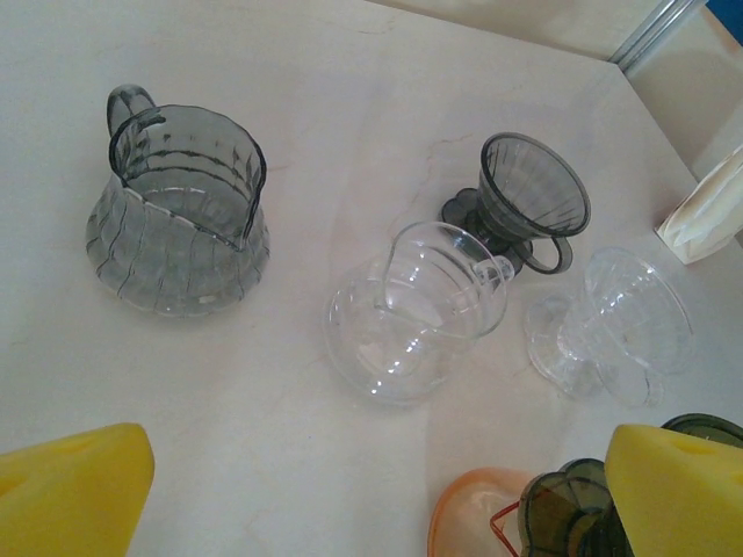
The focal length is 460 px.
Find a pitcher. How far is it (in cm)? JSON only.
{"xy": [177, 234], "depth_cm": 23.2}
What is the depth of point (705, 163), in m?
0.710
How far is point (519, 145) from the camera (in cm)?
39.8
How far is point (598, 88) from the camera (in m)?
0.702
